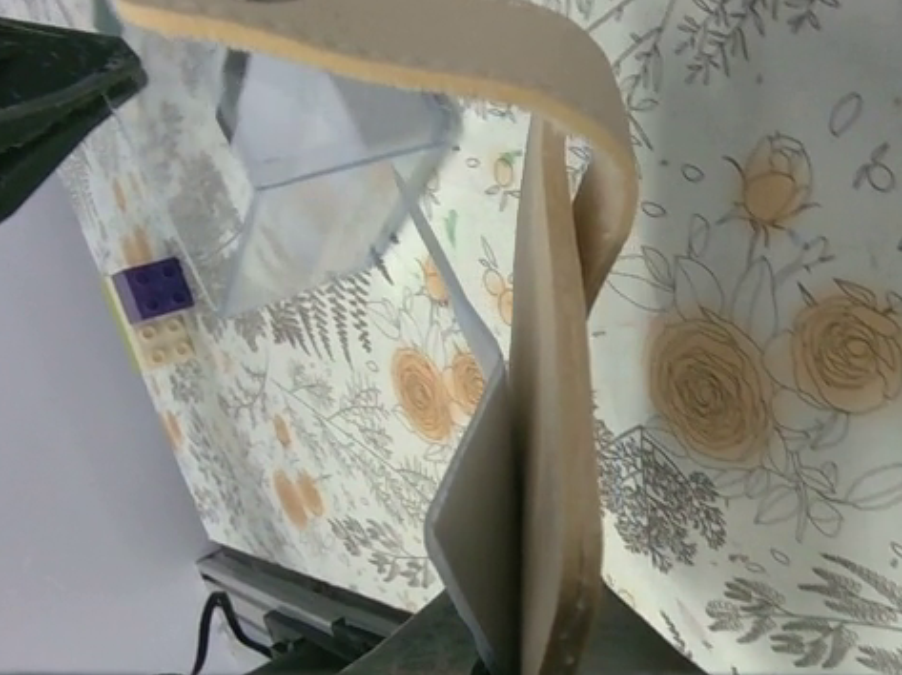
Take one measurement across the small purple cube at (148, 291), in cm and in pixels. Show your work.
Physical size ≈ 3.9 cm
Edges: (119, 300), (185, 280)
Apparent size = √((185 − 119)² + (300 − 280)²) = 69 px
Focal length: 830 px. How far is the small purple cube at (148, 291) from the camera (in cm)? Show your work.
Distance from the camera = focal length × physical size ÷ apparent size = 830 × 3.9 ÷ 69 = 46.9 cm
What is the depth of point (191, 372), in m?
0.573
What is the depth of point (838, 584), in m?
0.202
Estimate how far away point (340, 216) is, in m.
0.279
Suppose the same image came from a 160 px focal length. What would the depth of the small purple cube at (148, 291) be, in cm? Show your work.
Distance from the camera = focal length × physical size ÷ apparent size = 160 × 3.9 ÷ 69 = 9.0 cm
